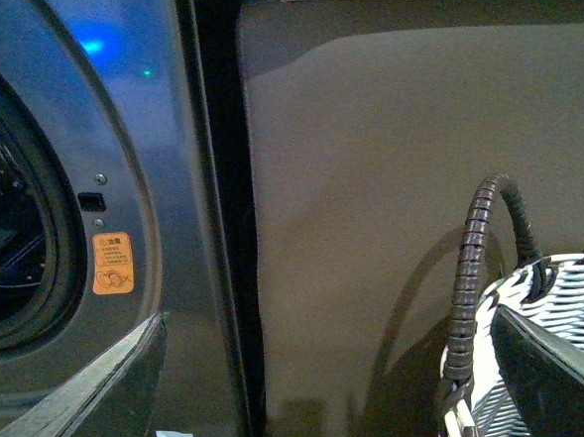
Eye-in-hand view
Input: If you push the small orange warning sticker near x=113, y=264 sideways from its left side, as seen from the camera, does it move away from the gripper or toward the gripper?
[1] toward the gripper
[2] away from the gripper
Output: 1
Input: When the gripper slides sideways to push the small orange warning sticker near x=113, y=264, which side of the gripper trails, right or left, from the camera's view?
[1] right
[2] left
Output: 1
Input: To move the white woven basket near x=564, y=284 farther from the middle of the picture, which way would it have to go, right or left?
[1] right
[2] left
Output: 1
